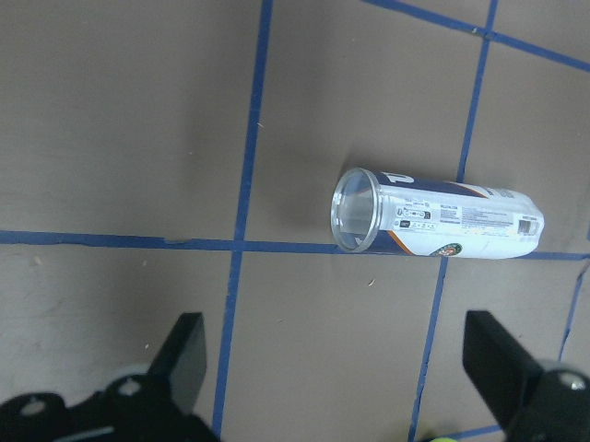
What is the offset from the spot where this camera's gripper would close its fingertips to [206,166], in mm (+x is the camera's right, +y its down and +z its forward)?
(-93, -84, 207)

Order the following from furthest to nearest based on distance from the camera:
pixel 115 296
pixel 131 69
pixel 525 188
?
pixel 525 188 > pixel 115 296 > pixel 131 69

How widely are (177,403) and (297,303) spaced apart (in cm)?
31.4

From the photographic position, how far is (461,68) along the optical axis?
1.472 feet

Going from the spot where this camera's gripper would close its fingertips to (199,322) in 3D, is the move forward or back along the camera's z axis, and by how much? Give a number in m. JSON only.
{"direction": "back", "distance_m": 0.021}

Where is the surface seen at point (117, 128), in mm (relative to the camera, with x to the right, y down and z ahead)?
(-144, -71, 335)

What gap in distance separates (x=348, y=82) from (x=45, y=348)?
343mm

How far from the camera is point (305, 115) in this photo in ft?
1.29

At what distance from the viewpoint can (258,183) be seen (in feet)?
1.27

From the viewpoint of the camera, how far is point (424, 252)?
0.39 m

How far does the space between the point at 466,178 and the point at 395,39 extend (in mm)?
170

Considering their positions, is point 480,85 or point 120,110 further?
point 480,85

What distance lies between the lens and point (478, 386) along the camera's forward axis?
0.436 feet

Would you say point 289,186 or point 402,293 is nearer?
point 289,186

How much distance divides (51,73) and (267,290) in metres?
0.25

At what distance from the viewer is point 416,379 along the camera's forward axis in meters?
0.50

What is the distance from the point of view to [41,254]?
329 millimetres

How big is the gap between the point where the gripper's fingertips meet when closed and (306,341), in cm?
28.7

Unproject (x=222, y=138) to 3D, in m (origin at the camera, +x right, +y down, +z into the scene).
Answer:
(-0.068, -0.069, 0.367)

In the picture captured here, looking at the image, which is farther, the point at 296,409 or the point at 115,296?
the point at 296,409

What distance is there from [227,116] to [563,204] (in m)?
0.44

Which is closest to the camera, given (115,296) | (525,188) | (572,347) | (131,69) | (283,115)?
(131,69)

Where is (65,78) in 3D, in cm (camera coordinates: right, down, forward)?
(-17.4, -10.4, 31.6)

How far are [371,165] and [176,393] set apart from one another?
346 mm

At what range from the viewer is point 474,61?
0.45 metres

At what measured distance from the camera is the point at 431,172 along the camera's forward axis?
1.504 feet

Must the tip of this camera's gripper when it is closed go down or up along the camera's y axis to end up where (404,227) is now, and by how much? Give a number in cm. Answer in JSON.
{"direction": "up", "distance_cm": 3.1}
